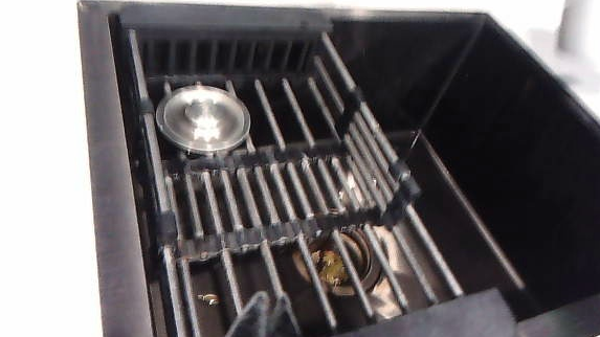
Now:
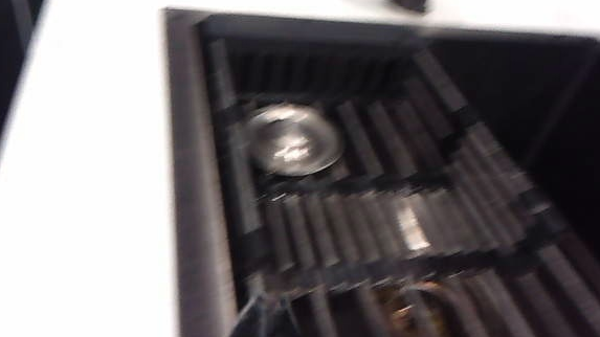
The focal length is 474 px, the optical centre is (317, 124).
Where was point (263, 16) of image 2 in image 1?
[175, 4]
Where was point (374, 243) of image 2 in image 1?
[274, 209]
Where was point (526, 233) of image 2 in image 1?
[393, 196]
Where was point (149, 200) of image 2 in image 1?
[70, 191]
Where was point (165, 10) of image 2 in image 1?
[80, 3]
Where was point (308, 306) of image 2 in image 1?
[213, 266]
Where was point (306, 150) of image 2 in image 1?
[217, 129]
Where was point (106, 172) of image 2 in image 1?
[31, 167]
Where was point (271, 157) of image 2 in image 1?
[186, 137]
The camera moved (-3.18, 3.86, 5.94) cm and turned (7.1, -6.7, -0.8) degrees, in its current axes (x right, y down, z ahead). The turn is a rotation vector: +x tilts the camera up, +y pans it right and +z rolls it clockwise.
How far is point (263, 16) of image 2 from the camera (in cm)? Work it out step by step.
Same point in image 1: (175, 4)
Lens distortion: small
Without the rotation = (175, 4) rotated by (-7.1, 6.7, 0.8) degrees = (237, 66)
Shift in y = 66 - 16 = 50 px
Pixels from centre = 66 - 124 = -58 px
Depth = (focal length * move down - pixels from centre * move ahead) / shift = (474 * 3.86 - (-58) * 5.94) / 50 = (1829.64 - (-344.52)) / 50 = 2174.16 / 50 = 43.5 cm
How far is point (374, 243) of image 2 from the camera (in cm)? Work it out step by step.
Same point in image 1: (274, 209)
Lens distortion: small
Without the rotation = (274, 209) rotated by (-7.1, 6.7, 0.8) degrees = (328, 271)
Shift in x = 328 - 374 = -46 px
Pixels from centre = 328 - 317 = 11 px
Depth = (focal length * move right - pixels from centre * move ahead) / shift = (474 * (-3.18) - 11 * 5.94) / (-46) = (-1507.32 - 65.34) / (-46) = -1572.66 / (-46) = 34.2 cm
